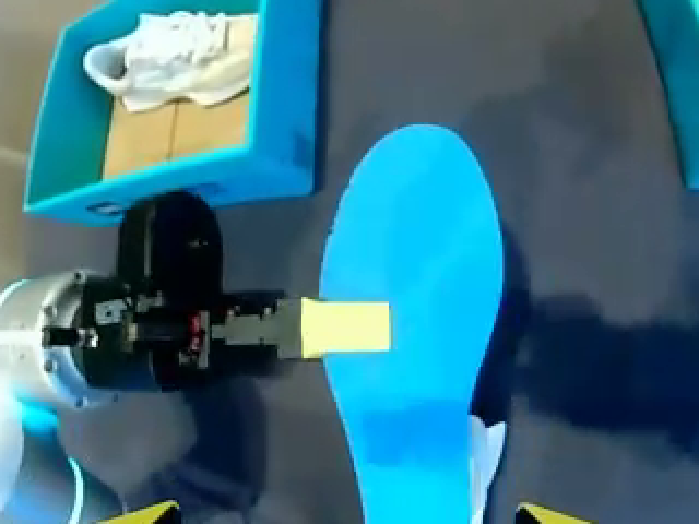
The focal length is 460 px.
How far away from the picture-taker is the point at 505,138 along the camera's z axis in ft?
1.497

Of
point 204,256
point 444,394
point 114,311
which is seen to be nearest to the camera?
point 444,394

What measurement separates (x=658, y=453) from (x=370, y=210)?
15.37 inches

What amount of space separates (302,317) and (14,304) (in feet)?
0.711

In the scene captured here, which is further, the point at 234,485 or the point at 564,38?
the point at 234,485

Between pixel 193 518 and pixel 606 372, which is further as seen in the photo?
pixel 193 518

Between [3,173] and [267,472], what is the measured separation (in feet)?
5.547

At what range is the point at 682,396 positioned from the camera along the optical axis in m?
0.360

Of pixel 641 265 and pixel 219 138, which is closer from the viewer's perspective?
pixel 641 265

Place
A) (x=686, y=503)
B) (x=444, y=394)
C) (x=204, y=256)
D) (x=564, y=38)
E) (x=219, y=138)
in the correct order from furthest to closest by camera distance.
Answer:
(x=219, y=138) > (x=564, y=38) > (x=686, y=503) > (x=204, y=256) > (x=444, y=394)

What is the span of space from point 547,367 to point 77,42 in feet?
2.531

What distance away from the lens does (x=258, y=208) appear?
540 millimetres

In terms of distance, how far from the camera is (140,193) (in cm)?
48.2

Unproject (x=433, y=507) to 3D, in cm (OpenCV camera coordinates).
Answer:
(4.4, 12.5, 21.0)

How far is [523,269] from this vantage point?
434mm

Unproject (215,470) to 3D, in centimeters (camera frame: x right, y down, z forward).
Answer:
(-17.2, 25.8, 51.9)

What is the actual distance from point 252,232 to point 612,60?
1.540 ft

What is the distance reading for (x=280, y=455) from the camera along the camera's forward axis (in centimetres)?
49.2

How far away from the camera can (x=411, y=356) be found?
208 mm

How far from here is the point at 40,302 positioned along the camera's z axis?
244 millimetres

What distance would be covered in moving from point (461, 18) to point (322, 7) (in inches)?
7.29

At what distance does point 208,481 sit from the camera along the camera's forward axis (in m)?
0.521

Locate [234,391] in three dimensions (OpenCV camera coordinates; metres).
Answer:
(-0.138, 0.152, 0.522)
